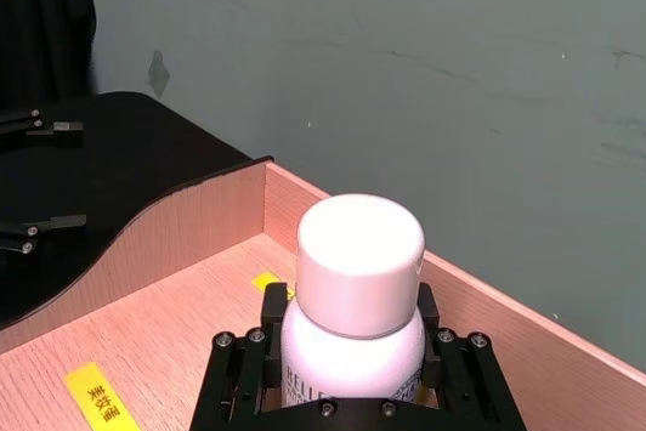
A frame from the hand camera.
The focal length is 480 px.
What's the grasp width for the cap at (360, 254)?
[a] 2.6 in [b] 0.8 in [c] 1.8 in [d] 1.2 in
d
